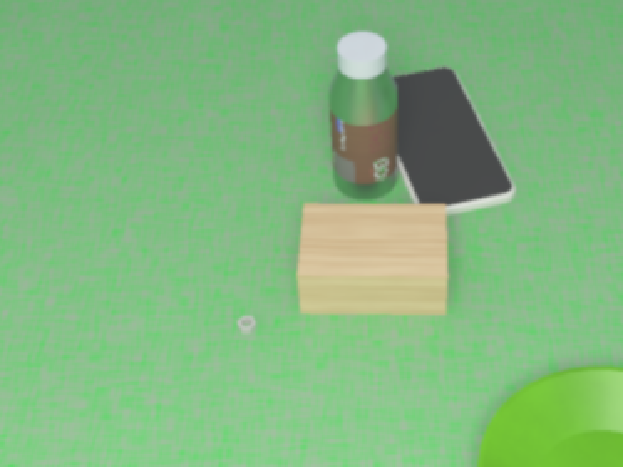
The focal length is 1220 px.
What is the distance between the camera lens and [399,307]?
2.419 feet

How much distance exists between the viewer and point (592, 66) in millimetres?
897

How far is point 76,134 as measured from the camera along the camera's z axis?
87.3 cm

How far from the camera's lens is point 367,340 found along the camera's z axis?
730 mm

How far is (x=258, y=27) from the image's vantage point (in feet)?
3.116

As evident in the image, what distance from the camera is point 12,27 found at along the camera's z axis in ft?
3.167

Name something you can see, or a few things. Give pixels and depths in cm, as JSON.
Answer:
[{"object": "phone", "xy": [446, 144], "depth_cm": 83.4}]
